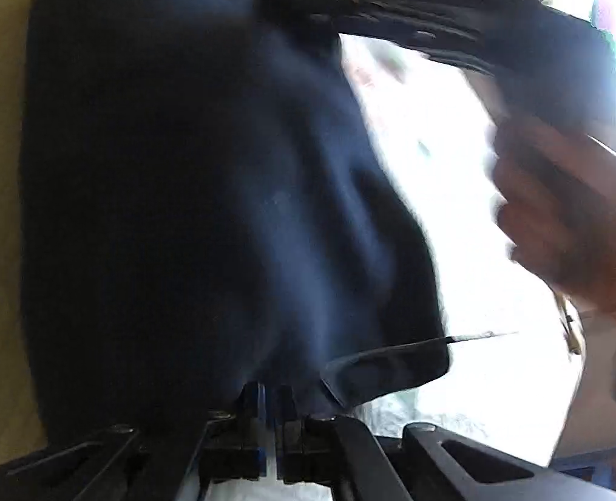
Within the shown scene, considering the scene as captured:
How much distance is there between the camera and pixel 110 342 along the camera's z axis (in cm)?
11.6

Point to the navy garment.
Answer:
(181, 170)

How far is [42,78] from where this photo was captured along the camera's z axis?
0.437 ft

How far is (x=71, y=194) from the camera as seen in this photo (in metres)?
0.127

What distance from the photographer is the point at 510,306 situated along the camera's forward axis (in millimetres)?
484

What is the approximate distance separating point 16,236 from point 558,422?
60.8cm

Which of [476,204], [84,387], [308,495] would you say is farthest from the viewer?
[476,204]

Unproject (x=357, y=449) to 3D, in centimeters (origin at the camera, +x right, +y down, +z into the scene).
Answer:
(1.0, 3.9, 8.3)

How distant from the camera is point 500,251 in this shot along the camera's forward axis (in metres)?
0.543

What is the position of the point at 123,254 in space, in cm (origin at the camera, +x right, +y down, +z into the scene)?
(-5.4, 0.1, 12.5)

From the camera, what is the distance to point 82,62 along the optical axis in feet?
0.444

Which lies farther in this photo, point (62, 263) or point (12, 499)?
point (62, 263)

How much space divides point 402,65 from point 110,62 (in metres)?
0.563

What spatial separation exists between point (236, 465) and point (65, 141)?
0.114m

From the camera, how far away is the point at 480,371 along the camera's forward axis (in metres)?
0.359

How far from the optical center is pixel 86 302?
0.118 meters

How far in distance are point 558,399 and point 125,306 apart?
59.6 cm

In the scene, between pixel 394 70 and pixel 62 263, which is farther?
pixel 394 70
